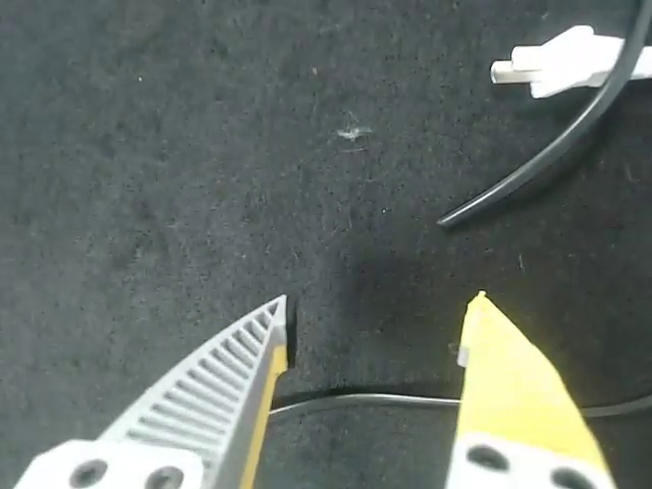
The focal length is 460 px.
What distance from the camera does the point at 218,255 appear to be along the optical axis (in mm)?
153

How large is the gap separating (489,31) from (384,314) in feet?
0.31

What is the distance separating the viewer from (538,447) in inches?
2.97

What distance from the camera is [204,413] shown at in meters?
0.09

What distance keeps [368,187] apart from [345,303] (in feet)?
0.12

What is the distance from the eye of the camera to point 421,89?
0.14 m

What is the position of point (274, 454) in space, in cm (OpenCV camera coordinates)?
(-1.4, 7.3, 15.7)

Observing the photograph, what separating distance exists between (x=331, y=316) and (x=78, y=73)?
11.5cm

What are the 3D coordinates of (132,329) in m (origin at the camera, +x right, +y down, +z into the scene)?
(-0.062, 0.031, 0.158)

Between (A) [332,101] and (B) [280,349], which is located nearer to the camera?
(B) [280,349]

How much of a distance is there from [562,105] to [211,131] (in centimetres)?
11.0

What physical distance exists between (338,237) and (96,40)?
101mm

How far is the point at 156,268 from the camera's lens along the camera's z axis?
0.510ft

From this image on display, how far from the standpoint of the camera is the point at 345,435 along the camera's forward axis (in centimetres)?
15.5

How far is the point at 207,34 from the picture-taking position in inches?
5.80

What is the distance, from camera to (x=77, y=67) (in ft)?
0.50

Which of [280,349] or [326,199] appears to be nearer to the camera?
[280,349]

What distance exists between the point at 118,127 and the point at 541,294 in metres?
0.15

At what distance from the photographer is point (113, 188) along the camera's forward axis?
15.4cm

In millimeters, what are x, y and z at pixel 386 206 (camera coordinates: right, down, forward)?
(23, -10, 148)
